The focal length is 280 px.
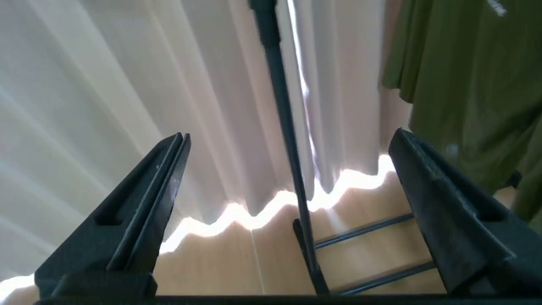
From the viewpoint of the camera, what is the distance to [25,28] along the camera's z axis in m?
0.475

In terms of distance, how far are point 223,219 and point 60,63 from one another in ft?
2.054

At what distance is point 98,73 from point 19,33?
12.9 cm

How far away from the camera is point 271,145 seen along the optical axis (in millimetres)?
797

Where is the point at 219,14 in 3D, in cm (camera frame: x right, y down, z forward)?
(-9.7, -27.2, 54.1)

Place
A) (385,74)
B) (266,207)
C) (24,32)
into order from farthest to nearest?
(266,207) → (385,74) → (24,32)

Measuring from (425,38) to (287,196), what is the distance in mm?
623

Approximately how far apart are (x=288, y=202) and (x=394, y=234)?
0.361m

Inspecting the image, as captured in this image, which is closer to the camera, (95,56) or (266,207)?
(95,56)

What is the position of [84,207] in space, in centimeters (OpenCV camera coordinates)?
(-52.0, 15.8, 76.5)

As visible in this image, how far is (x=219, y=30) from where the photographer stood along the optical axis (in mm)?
557

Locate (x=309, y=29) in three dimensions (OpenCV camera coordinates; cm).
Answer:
(8.8, -26.4, 58.8)

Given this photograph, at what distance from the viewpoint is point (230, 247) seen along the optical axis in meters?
0.934

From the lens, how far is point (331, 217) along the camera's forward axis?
0.959 m

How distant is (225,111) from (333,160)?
0.389 meters

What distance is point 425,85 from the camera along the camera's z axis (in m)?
0.592

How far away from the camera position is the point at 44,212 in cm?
74.7

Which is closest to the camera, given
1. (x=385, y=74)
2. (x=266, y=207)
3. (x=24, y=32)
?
(x=24, y=32)

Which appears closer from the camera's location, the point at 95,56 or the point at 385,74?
the point at 95,56

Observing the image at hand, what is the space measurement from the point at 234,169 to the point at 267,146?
0.389 feet

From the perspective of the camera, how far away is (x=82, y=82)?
21.66 inches

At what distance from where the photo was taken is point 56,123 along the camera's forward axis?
0.591 meters

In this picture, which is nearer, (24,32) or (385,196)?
(24,32)
